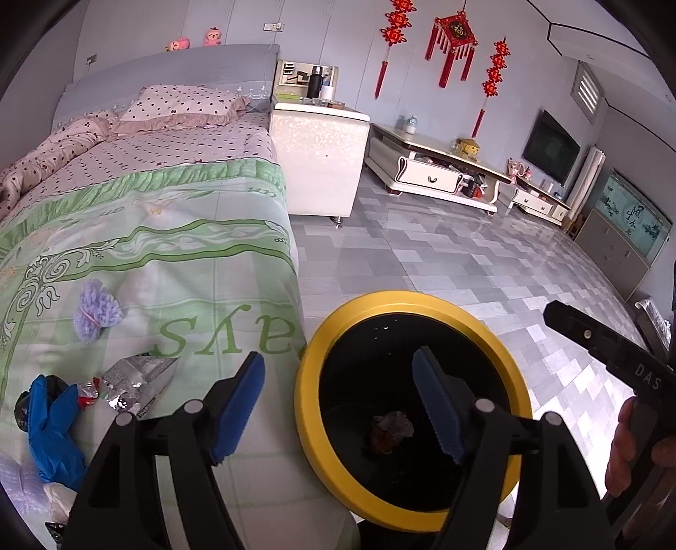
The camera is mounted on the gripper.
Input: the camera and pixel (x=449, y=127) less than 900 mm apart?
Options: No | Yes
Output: No
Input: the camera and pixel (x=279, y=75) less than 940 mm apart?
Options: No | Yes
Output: No
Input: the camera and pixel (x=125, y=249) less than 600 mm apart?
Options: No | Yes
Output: Yes
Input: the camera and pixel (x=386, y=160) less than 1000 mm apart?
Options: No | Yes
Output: No
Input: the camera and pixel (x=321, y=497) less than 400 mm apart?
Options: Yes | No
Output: Yes
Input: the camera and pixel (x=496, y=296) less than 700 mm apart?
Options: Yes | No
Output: No
